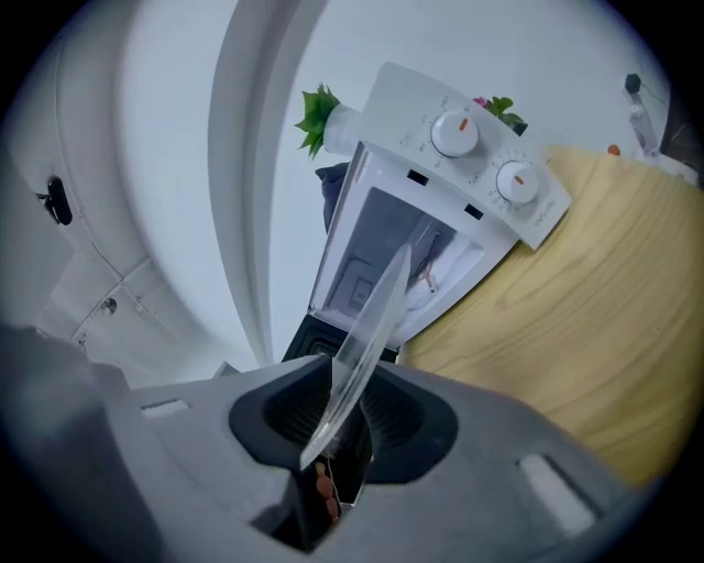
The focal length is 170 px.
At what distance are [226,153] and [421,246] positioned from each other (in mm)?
693

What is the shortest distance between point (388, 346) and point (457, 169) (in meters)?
0.373

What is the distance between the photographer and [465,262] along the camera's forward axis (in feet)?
0.781

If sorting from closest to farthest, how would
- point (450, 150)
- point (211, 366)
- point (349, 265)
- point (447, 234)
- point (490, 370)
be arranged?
point (450, 150)
point (490, 370)
point (447, 234)
point (349, 265)
point (211, 366)

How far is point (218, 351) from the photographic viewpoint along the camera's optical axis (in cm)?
218.5

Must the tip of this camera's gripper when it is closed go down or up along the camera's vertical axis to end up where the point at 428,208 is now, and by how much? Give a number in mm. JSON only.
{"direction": "up", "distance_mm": 141}

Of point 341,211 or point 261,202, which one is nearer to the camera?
point 341,211

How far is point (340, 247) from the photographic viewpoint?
0.844ft

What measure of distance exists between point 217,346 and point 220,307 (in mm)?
1955

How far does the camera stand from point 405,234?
0.477 metres

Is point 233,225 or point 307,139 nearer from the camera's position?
point 307,139

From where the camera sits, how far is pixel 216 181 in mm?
429

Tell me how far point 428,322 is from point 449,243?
6.80 inches

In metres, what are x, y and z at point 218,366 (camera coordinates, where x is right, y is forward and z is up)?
(-2.096, 2.056, -1.400)

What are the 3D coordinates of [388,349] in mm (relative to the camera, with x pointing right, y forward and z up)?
(93, 379, -170)

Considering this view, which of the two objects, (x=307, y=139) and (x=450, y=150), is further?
(x=307, y=139)

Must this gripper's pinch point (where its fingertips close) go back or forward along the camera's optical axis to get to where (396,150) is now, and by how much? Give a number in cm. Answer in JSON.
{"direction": "forward", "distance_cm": 2.4}

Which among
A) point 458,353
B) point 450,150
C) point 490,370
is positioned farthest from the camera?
point 458,353

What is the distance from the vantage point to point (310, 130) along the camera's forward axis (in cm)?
24.6

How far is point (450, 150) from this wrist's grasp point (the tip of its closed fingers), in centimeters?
18.8

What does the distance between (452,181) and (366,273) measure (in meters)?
0.429

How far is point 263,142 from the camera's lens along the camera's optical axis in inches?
16.99

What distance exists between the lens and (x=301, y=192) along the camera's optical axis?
524 millimetres

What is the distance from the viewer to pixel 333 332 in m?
0.365

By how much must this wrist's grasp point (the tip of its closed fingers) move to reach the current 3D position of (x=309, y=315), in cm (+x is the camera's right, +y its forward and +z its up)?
(-8.6, 26.6, -3.0)

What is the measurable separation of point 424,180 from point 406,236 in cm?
32.2

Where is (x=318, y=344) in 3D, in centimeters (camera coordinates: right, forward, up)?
(-6.8, 34.1, -14.2)
